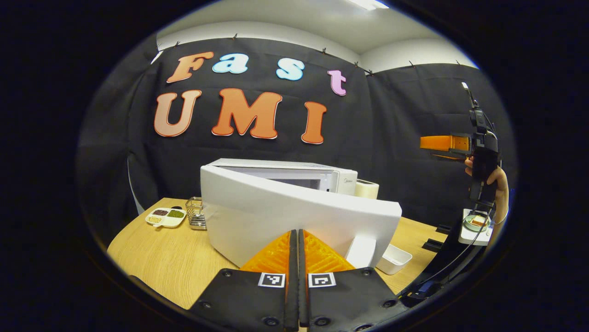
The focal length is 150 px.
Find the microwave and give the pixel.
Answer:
(295, 180)

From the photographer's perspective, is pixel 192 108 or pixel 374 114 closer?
pixel 192 108

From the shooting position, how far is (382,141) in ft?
3.294

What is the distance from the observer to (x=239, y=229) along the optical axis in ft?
0.713

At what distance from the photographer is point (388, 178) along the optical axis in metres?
0.941

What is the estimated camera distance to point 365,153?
3.579ft

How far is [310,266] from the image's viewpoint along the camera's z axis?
8.4 centimetres

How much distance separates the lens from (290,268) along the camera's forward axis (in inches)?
3.16

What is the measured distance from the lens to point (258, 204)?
187mm

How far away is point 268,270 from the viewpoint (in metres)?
0.077

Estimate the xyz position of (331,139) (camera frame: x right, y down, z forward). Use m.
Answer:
(0.262, -0.231, 0.987)

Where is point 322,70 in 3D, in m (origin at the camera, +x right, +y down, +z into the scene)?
(0.226, -0.864, 0.888)

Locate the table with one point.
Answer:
(170, 258)

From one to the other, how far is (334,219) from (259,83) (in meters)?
0.931

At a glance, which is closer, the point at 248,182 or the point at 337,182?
the point at 248,182

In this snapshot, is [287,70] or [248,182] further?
[287,70]

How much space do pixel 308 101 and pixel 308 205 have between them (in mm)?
919

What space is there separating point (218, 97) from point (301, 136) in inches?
22.87

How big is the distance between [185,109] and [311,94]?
0.812m
